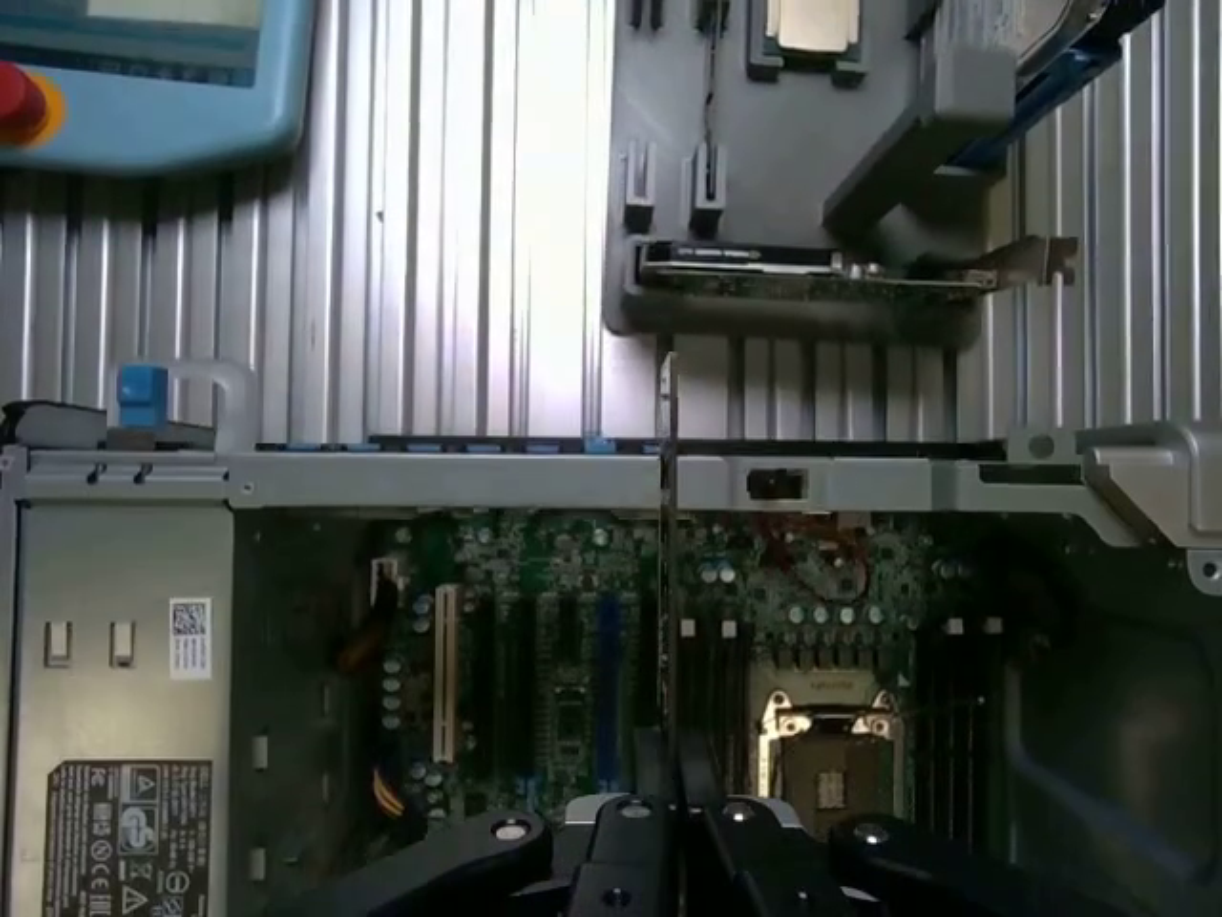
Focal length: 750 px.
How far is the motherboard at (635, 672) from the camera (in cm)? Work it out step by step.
Physical span ≈ 27.4 cm
Endpoints: (378, 671), (909, 674)
Span in the image = √((909 - 378)² + (674 - 671)²) = 531 px
Depth = focal length · physical span / span in the image = 750 · 27.4 / 531 = 38.7 cm
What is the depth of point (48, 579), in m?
0.233
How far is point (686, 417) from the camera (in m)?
0.413
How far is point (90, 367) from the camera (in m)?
0.398
